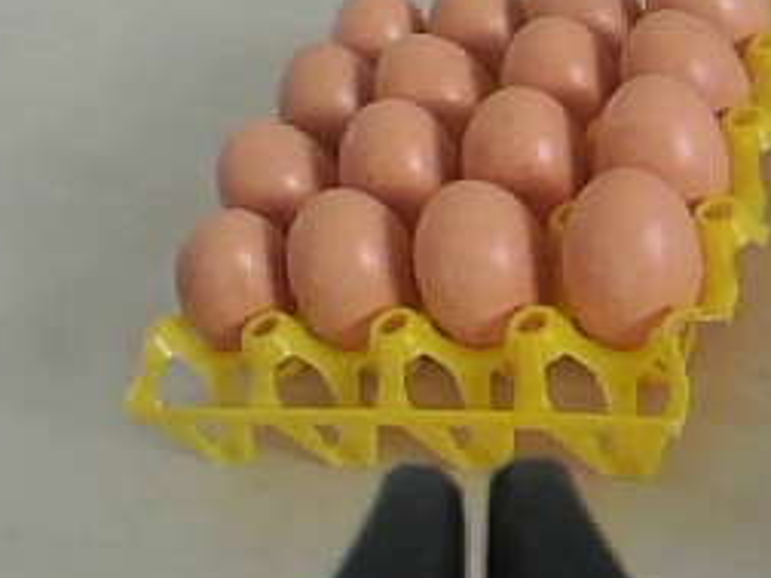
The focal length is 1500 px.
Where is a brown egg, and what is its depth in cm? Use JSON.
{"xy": [628, 261], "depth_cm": 44.9}
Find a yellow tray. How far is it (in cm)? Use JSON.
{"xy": [607, 405], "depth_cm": 45.9}
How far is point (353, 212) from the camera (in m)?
0.49
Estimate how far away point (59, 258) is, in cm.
66.7
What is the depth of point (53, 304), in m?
0.64
